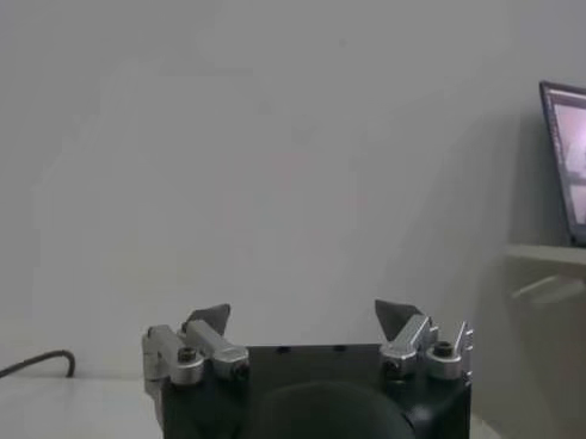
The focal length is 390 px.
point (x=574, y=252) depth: 465 millimetres
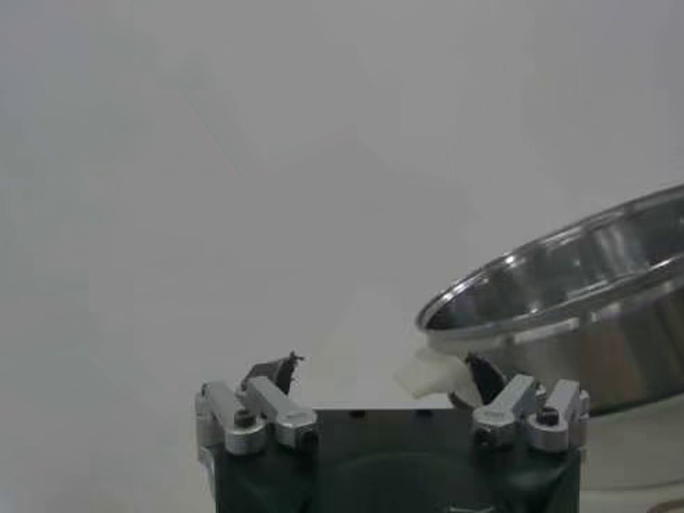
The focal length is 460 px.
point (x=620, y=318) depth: 266 millimetres
